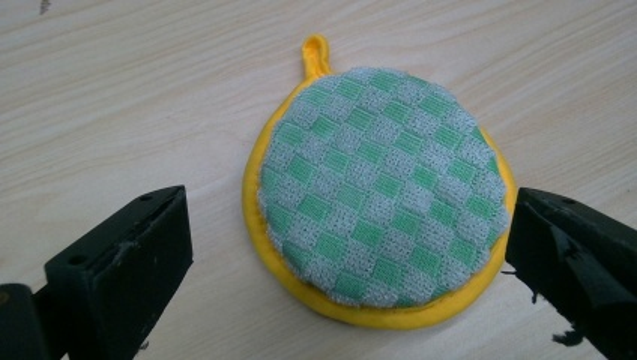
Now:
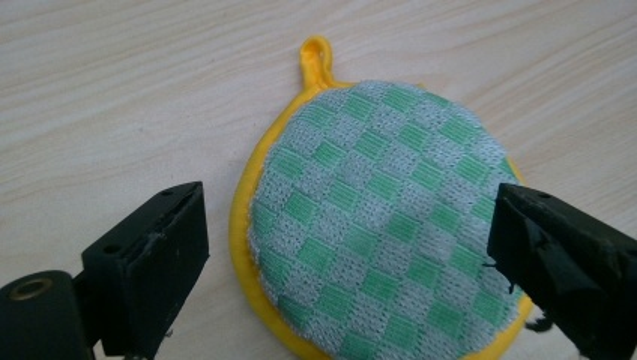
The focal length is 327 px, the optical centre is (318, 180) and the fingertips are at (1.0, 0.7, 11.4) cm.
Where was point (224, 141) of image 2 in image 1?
[238, 125]
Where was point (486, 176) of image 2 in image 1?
[460, 142]
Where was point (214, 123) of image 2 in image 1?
[229, 111]
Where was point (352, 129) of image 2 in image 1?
[344, 106]
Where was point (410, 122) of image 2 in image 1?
[394, 99]
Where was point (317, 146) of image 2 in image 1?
[315, 120]
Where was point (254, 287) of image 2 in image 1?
[264, 242]
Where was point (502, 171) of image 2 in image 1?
[473, 138]
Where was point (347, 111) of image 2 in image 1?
[340, 92]
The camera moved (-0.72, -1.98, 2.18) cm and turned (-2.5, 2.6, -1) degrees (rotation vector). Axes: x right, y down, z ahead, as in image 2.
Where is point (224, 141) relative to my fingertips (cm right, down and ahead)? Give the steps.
In image 1: (238, 125)
Lens distortion: small
With the camera's turn undone = (238, 125) rotated by (2.5, -2.6, 1) degrees = (222, 108)
Shift in y = 108 - 141 = -33 px
Pixels from centre = 108 - 180 = -72 px
Depth = (focal length · move down - pixels from centre · move ahead) / shift = (327 · (-1.98) - (-72) · 2.18) / (-33) = (-647.46 - (-156.96)) / (-33) = -490.5 / (-33) = 14.9 cm
Right of the camera = (x - centre x) · depth / focal length = (224 - 318) · 14.9 / 327 = -4.3 cm
Down from the camera = (y - centre y) · depth / focal length = (141 - 180) · 14.9 / 327 = -1.8 cm
Offset = (right, down, depth) - fingertips = (-4.3, -1.8, 14.9) - (1.0, 0.7, 11.4) = (-5.3, -2.5, 3.5) cm
Is that point where the fingertips would close? no
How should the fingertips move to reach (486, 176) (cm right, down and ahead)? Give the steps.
In image 1: (460, 142)
Lens distortion: small
With the camera's turn undone = (460, 142) rotated by (2.5, -2.6, 1) degrees = (444, 131)
Shift in y = 131 - 176 = -45 px
Pixels from centre = 131 - 180 = -49 px
Depth = (focal length · move down - pixels from centre · move ahead) / shift = (327 · (-1.98) - (-49) · 2.18) / (-45) = (-647.46 - (-106.82)) / (-45) = -540.64 / (-45) = 12.0 cm
Right of the camera = (x - centre x) · depth / focal length = (486 - 318) · 12.0 / 327 = 6.2 cm
Down from the camera = (y - centre y) · depth / focal length = (176 - 180) · 12.0 / 327 = -0.1 cm
Offset = (right, down, depth) - fingertips = (6.2, -0.1, 12.0) - (1.0, 0.7, 11.4) = (5.2, -0.8, 0.6) cm
Is that point where the fingertips would close? no
